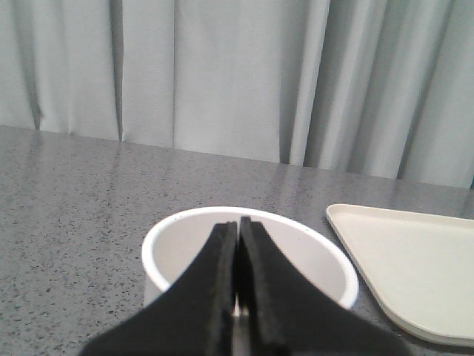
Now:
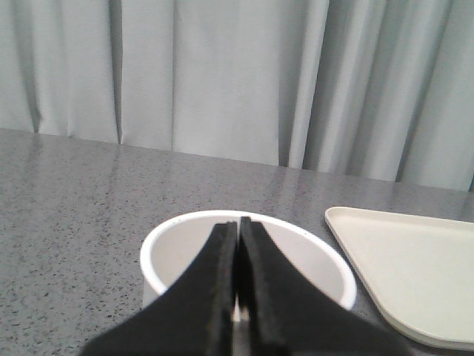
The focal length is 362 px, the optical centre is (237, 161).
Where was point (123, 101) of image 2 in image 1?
[124, 99]
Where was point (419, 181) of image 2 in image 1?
[420, 179]
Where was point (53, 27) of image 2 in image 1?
[54, 23]
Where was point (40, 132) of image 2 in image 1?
[41, 129]
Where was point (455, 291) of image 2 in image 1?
[456, 288]
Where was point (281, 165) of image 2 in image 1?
[282, 162]
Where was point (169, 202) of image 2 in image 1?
[170, 199]
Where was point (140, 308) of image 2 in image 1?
[141, 305]
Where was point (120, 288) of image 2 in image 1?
[121, 284]
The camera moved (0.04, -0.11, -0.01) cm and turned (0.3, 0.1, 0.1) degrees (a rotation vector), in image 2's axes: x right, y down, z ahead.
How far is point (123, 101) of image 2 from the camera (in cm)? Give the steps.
Same point in image 1: (124, 99)
Lens distortion: small
Without the rotation = (124, 99) rotated by (-0.3, -0.1, -0.1) degrees = (123, 101)
Parallax in x = 123 - 123 = 0 px, too small to triangulate
Estimated depth: about 60.0 cm
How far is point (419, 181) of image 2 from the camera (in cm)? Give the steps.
Same point in image 1: (420, 179)
Lens distortion: small
Without the rotation = (420, 179) rotated by (-0.3, -0.1, -0.1) degrees = (419, 181)
Parallax in x = 419 - 419 = 0 px, too small to triangulate
Estimated depth: about 69.3 cm
